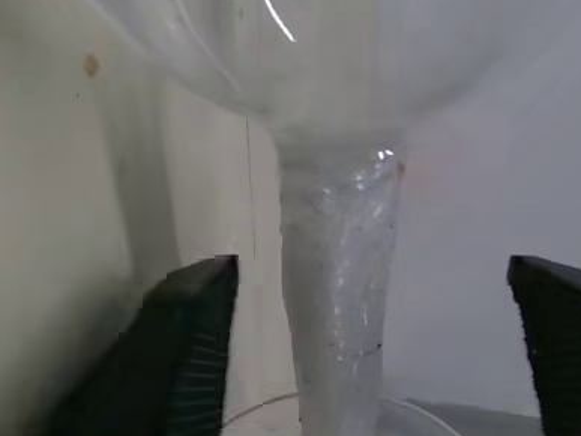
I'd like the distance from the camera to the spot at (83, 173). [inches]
3.6 inches.
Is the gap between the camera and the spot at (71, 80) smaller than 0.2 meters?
Yes.
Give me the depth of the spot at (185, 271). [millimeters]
The spot at (185, 271) sits about 87 millimeters away.
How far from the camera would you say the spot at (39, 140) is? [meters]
Roughly 0.082 meters.
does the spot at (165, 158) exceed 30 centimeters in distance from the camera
No.
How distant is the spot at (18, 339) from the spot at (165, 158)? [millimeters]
Close to 46 millimeters.
